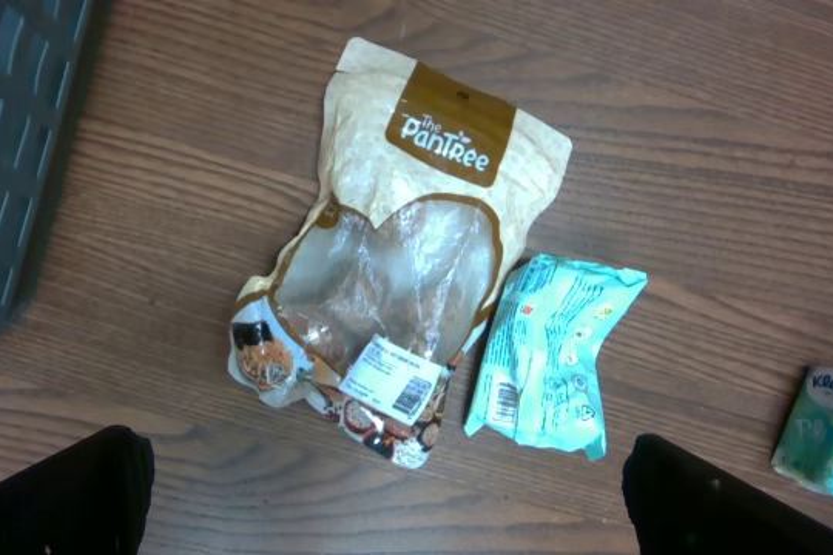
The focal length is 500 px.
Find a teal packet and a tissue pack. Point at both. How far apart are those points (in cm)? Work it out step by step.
Teal packet: at (554, 355), depth ≈ 29.1 cm
Tissue pack: at (827, 435), depth ≈ 29.9 cm
Difference across the image ≈ 17.6 cm
Depth difference = 29.9 − 29.1 = 0.8 cm
Distance = √(difference across the image² + depth difference²) = √(17.6² + 0.8²) = 17.6 cm
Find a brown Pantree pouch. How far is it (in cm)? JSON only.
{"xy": [414, 232], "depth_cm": 27.9}
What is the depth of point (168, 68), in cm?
30.3
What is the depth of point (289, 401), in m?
0.282
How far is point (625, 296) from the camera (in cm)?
28.8
